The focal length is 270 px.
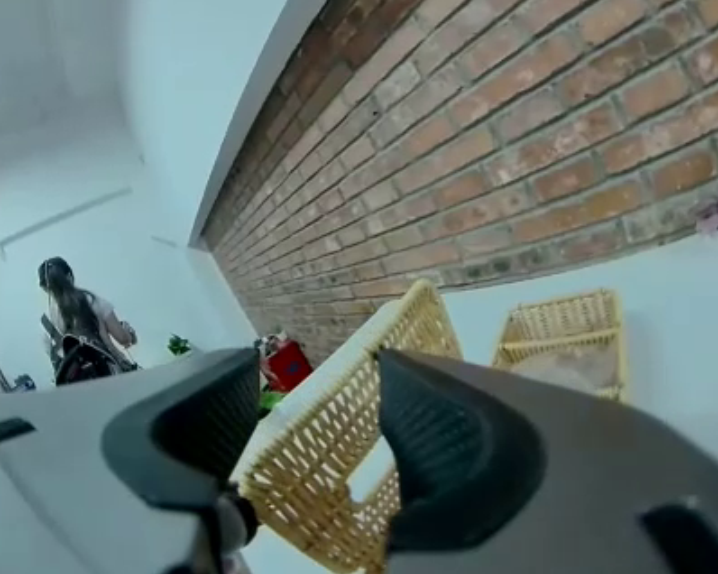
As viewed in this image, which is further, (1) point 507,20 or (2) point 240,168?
(2) point 240,168

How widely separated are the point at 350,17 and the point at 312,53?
0.14 metres

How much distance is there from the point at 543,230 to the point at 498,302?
149 millimetres

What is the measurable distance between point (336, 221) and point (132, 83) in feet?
5.89

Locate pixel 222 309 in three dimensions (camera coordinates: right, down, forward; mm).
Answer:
(-1054, 213, 2012)

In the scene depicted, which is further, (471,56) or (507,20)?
(471,56)

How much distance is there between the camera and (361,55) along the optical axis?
41.2cm

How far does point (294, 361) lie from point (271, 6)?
1.52 meters

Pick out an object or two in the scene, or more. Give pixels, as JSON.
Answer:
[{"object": "woven wicker lid", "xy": [320, 453]}]

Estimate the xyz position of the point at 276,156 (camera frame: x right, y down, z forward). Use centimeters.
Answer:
(-25.6, -40.7, 76.0)

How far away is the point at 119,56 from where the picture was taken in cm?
105.1

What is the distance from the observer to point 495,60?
0.994 feet

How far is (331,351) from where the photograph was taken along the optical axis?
4.123ft

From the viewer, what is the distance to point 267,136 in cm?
73.6

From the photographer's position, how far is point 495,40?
28.3 centimetres

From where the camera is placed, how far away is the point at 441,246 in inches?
22.63

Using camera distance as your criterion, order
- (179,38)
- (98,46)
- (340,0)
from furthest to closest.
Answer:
(98,46) → (179,38) → (340,0)

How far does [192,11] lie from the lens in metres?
0.42
